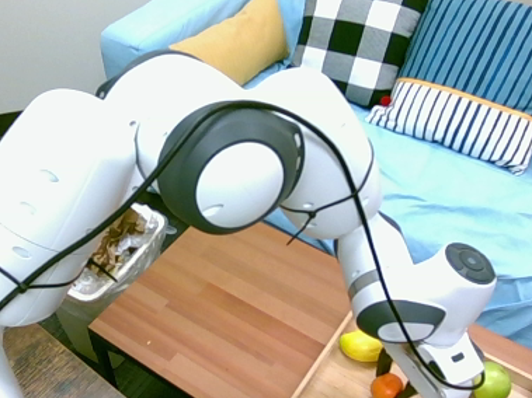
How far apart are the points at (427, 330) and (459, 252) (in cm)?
10.6
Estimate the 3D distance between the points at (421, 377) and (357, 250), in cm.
38.8
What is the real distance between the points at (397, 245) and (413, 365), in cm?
21.6
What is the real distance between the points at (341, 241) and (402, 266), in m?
0.22
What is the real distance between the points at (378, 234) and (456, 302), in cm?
22.5
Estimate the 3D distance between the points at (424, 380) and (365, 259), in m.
0.24
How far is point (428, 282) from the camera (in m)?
0.71
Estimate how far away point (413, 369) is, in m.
0.88
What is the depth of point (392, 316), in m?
0.71
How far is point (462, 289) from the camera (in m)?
0.71
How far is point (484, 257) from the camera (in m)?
0.73
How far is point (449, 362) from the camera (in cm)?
79.0
